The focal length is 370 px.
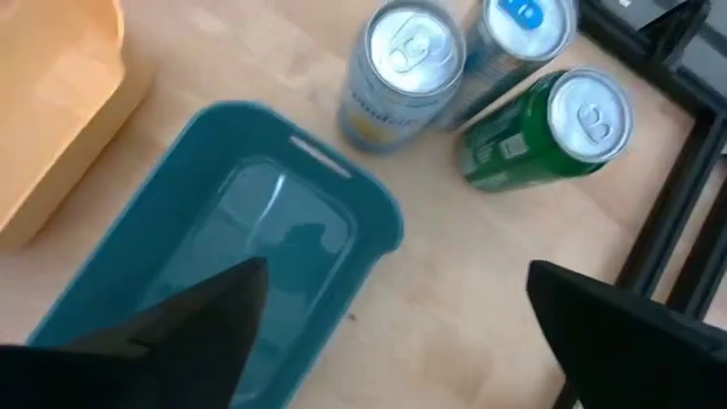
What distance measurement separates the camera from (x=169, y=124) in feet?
0.937

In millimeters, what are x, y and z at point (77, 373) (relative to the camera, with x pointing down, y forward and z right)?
(20, 45, -35)

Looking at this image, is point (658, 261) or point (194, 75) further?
point (658, 261)

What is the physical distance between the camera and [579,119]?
20.0 cm

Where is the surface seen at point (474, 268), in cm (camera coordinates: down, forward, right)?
(5.4, 31.6, 9.4)

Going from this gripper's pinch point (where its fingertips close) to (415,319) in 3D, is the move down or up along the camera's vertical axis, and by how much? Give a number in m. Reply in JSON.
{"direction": "down", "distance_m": 0.076}

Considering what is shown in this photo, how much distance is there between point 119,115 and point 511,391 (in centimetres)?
37.7

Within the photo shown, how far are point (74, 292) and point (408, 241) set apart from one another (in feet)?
0.735

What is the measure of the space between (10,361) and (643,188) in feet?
1.426

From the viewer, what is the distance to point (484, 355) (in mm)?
311

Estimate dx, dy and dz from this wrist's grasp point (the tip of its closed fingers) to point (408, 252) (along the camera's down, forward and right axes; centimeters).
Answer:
(2.1, 19.9, 2.5)

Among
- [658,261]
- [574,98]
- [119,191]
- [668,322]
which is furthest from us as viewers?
[658,261]

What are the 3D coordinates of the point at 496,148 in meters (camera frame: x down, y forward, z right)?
(-0.039, 0.249, 0.089)

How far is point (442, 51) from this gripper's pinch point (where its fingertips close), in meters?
0.130

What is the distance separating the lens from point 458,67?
0.191 m

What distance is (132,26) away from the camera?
0.941 feet

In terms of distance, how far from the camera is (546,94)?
7.88 inches

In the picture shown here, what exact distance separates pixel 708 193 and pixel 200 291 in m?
0.453

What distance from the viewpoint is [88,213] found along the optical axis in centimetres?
27.1

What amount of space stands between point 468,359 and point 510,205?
138 mm

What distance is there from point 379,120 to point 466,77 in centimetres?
5.9

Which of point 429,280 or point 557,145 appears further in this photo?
point 429,280

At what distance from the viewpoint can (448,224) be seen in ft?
1.036

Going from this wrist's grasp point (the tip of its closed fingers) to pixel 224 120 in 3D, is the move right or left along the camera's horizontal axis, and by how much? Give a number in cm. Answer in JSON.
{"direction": "left", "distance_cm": 9.8}

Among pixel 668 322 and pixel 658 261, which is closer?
pixel 668 322

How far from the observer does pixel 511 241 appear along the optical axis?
324 millimetres

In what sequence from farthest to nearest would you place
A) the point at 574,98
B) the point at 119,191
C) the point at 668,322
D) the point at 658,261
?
1. the point at 658,261
2. the point at 119,191
3. the point at 574,98
4. the point at 668,322
